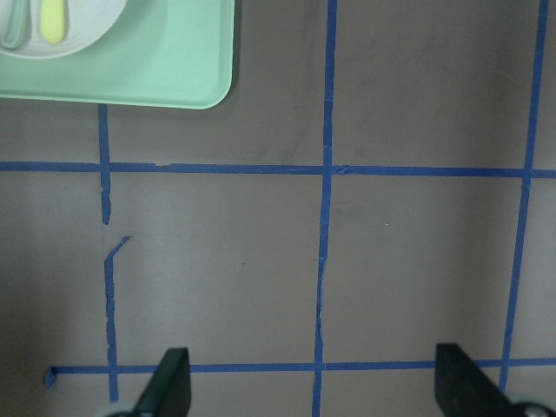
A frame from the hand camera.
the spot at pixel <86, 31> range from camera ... 411 mm
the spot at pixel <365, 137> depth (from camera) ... 449 mm
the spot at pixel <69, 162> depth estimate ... 432 mm
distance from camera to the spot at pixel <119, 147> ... 433 mm
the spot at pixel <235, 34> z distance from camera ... 423 mm
